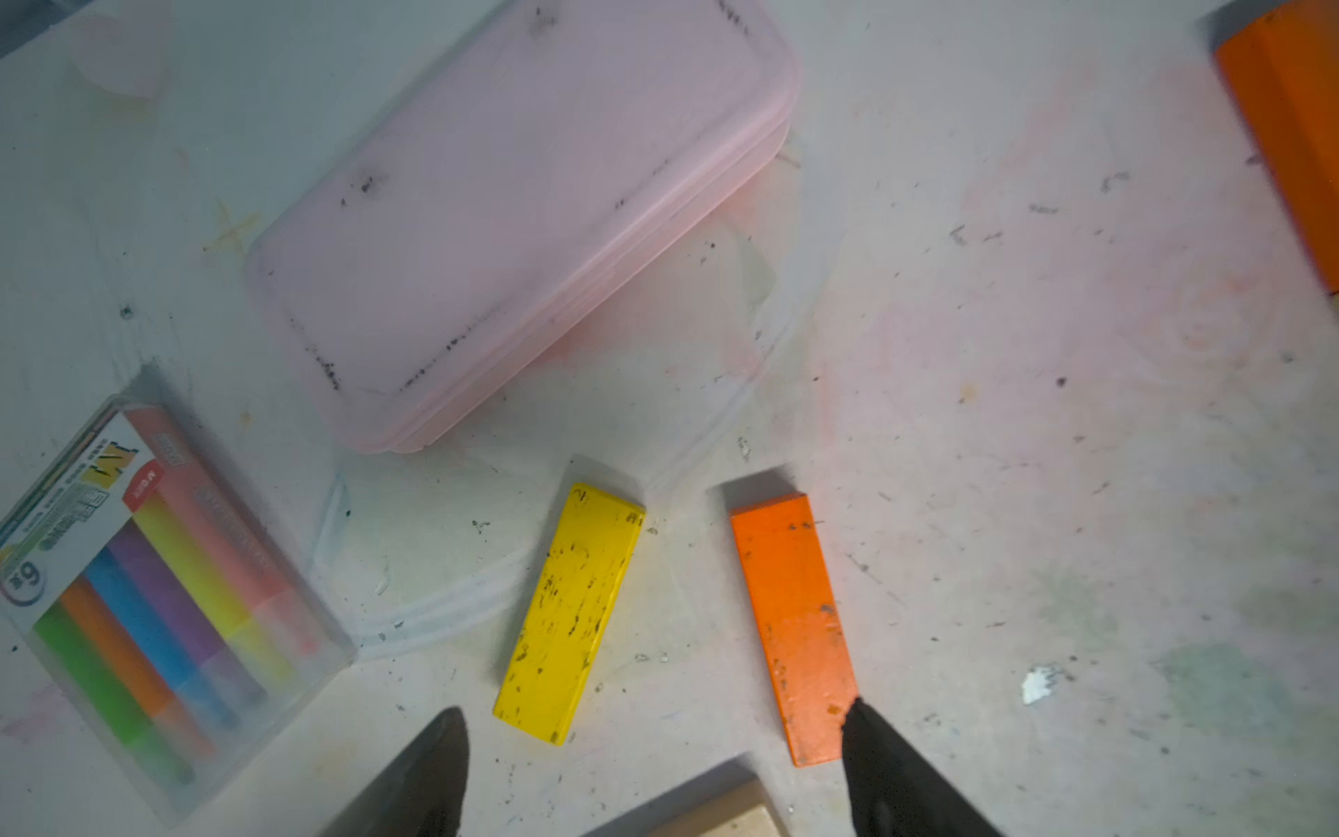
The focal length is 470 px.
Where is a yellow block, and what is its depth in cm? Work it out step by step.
Position in the image: (597, 533)
Opposite edges: (527, 731), (610, 495)
Apparent span = √((610 - 527)² + (731 - 495)²) = 250 px
True span ≈ 8.9 cm
Distance = focal length · true span / apparent span = 470 · 8.9 / 250 = 16.7 cm
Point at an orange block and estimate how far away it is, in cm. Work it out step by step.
Position in the image: (783, 565)
Opposite edges: (761, 640), (839, 620)
Apparent span = √((839 - 761)² + (640 - 620)²) = 81 px
True span ≈ 2.8 cm
Distance = focal length · true span / apparent span = 470 · 2.8 / 81 = 16.2 cm
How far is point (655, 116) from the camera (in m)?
0.15
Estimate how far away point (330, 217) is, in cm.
16.3
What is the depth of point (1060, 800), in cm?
17.3
